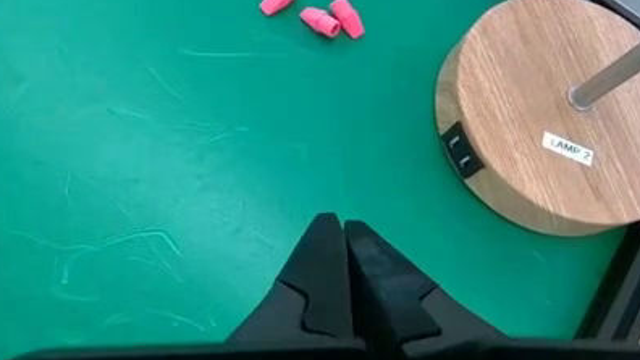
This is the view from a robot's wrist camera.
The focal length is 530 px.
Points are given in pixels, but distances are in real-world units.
distance the spot at (555, 252) to the spot at (383, 120) ... 0.118 m.
estimated 3D distance, the spot at (422, 242) to the spot at (416, 46) ... 0.124 m.
camera-to-spot at (416, 46) distance ... 0.329 m.
front-most of the spot at (555, 252), the spot at (391, 354) ... The spot at (391, 354).
viewer distance to the spot at (461, 168) ... 0.294 m.
